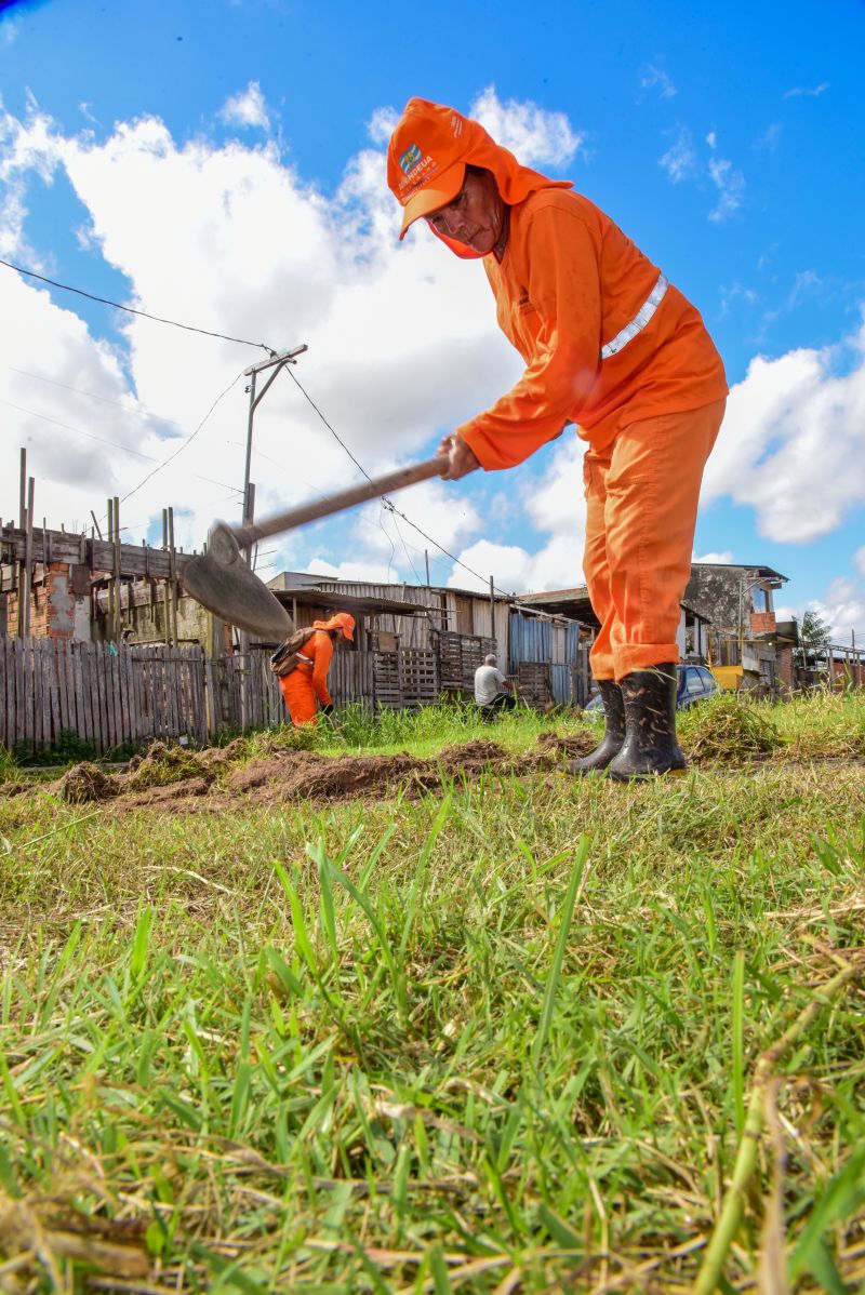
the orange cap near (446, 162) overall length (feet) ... 1.7
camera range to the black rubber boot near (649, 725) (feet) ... 8.0
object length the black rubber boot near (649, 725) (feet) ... 1.0
